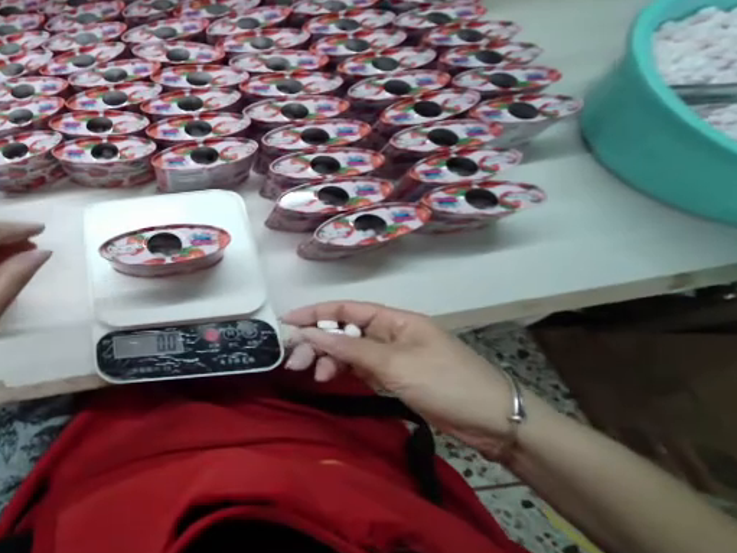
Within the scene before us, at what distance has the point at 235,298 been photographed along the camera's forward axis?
0.360 meters

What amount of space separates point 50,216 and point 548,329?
1.077 meters

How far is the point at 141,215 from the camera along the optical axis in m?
0.346

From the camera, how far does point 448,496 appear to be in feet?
1.295

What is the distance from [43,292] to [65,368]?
0.084 m

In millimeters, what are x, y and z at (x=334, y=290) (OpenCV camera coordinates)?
(-28, 16, 423)

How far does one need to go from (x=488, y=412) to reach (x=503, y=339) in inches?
38.54

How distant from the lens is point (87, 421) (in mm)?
362

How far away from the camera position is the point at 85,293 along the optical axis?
33.4cm

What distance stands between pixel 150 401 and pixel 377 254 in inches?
10.39

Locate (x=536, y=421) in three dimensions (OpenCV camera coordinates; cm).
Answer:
(6.7, 8.5, 28.2)

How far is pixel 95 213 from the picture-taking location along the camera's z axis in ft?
1.097

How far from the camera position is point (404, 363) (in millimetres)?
294

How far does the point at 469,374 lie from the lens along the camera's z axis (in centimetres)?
28.8

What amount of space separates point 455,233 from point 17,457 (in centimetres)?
46.1

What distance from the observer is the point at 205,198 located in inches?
14.54

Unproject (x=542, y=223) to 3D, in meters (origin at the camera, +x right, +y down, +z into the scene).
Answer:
(0.143, -0.067, 0.515)

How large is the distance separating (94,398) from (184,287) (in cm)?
18.0
